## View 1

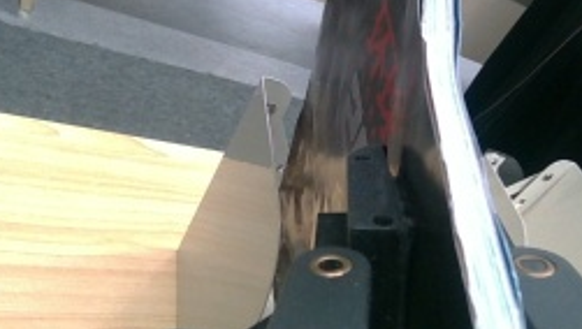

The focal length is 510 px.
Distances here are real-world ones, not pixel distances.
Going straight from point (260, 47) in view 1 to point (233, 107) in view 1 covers 0.4m.
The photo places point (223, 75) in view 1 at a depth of 1.7m.
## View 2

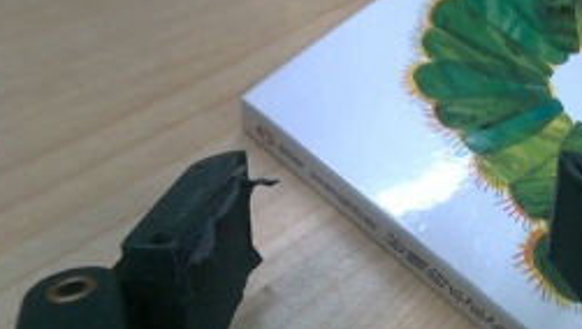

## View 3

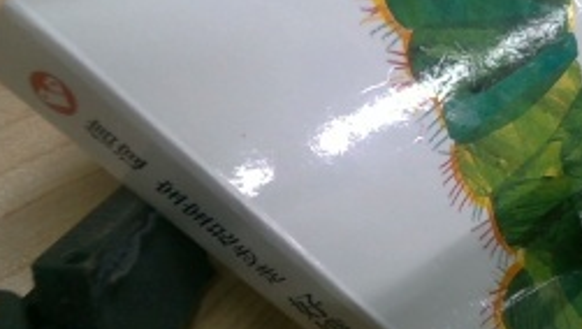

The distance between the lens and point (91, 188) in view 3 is 0.1m.
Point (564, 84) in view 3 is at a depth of 0.1m.
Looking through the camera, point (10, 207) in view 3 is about 0.1m away.
